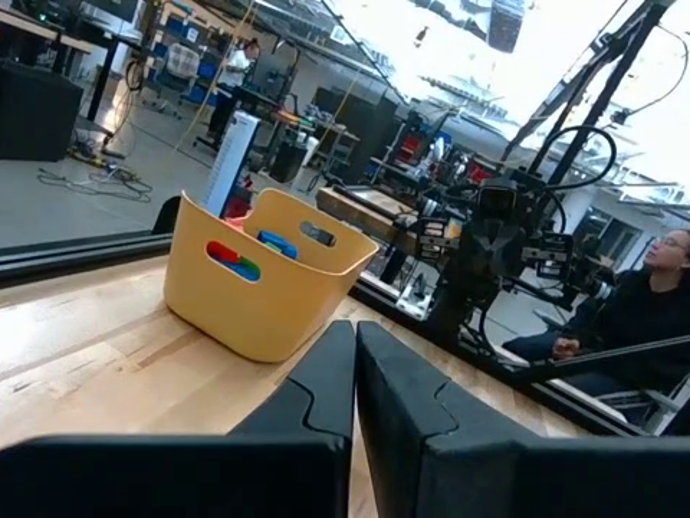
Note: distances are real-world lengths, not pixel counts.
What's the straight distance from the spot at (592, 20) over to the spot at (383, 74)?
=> 188 cm.
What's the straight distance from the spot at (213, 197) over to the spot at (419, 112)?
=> 272 cm.
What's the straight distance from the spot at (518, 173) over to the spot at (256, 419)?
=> 64 cm.
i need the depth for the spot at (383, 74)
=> 472 cm.
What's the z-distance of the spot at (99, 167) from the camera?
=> 357 cm.
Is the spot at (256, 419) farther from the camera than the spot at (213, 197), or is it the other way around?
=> The spot at (213, 197).
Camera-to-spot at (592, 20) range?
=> 422 cm.
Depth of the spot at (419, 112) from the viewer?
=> 476 cm.
